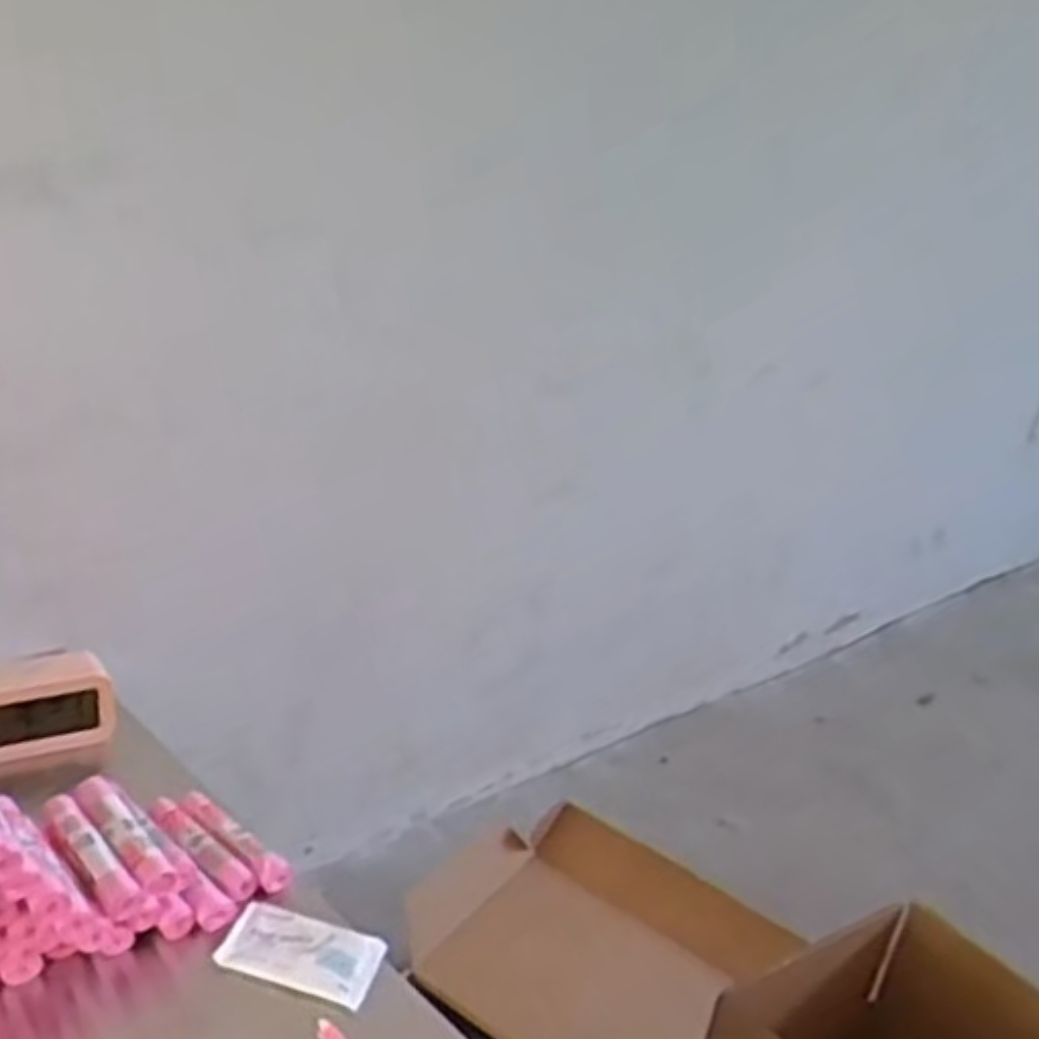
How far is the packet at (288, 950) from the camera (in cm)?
98.8
